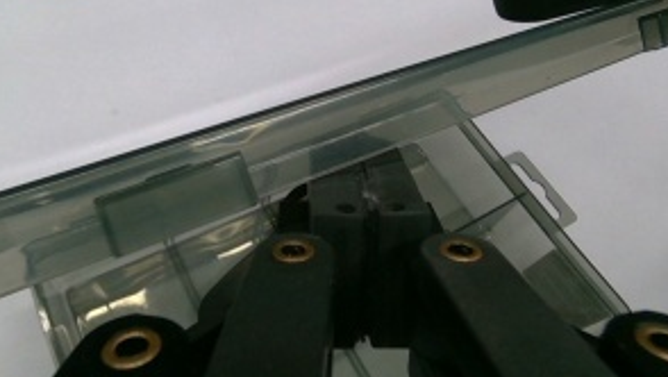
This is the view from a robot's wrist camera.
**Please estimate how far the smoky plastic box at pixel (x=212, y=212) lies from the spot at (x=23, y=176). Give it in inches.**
I get 7.2 inches.

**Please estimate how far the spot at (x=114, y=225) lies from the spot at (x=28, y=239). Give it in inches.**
I get 0.5 inches.

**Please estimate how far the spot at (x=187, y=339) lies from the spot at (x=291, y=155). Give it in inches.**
I get 1.6 inches.

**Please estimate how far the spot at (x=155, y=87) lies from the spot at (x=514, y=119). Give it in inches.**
I get 8.3 inches.

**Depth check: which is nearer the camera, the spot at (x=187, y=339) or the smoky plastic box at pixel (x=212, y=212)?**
The spot at (x=187, y=339) is closer to the camera.

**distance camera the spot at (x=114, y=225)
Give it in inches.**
About 3.2 inches.

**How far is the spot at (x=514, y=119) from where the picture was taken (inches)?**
About 11.9 inches from the camera.

